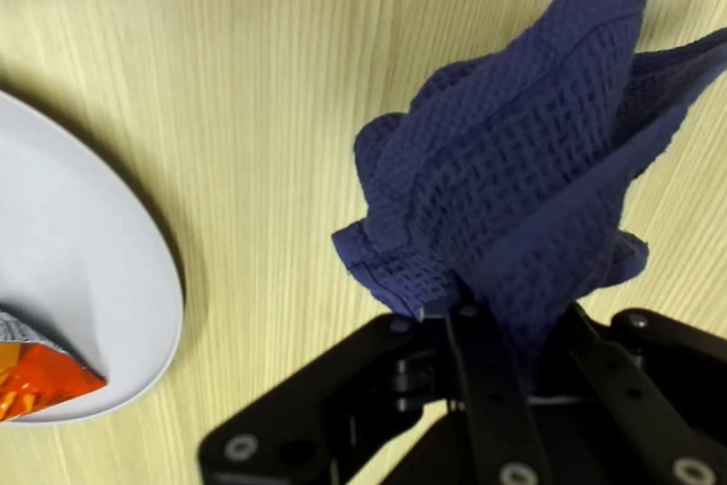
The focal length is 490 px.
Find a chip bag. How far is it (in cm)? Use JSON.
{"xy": [24, 376], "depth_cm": 30.9}
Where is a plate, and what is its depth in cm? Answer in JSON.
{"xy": [66, 258], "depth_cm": 30.8}
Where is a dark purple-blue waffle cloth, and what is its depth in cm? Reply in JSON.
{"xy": [500, 169], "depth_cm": 12.5}
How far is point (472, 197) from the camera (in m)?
0.13
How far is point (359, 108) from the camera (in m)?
0.27
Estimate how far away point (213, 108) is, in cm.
26.5
